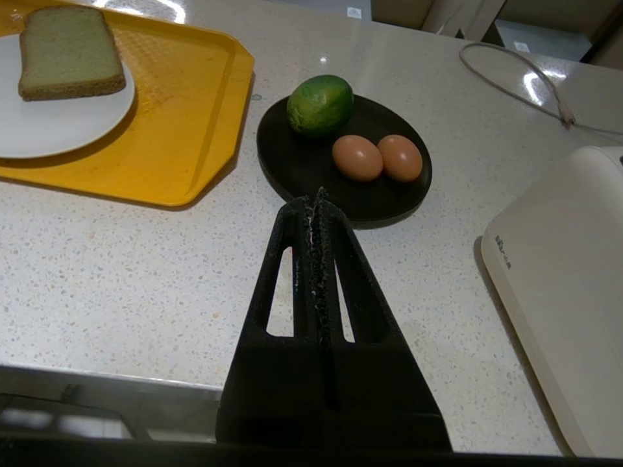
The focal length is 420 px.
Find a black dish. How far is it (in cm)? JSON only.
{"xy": [294, 156], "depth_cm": 47.0}
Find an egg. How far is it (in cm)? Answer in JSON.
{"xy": [358, 159], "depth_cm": 43.9}
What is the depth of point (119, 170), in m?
0.431
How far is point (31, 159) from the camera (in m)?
0.418
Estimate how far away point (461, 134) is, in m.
0.553
